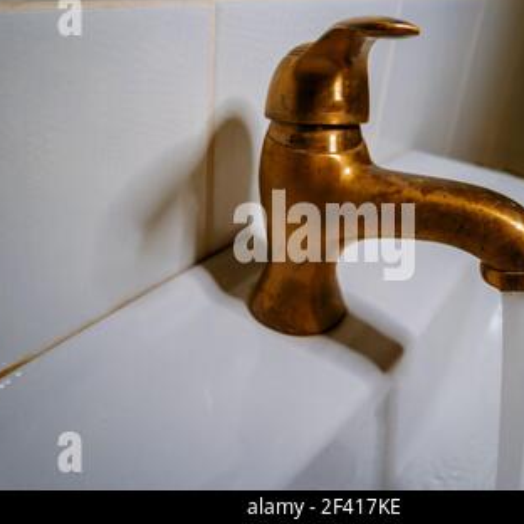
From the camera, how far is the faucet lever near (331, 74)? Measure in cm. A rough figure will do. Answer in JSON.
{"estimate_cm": 30}
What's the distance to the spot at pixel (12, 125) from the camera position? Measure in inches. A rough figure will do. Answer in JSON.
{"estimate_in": 11}
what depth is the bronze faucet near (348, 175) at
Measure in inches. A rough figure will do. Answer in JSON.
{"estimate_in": 13}
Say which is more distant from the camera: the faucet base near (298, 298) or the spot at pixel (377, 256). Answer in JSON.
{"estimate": "spot at pixel (377, 256)"}
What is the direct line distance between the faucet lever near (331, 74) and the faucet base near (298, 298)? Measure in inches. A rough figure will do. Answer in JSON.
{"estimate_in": 5}
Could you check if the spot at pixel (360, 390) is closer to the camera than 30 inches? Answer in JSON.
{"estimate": true}
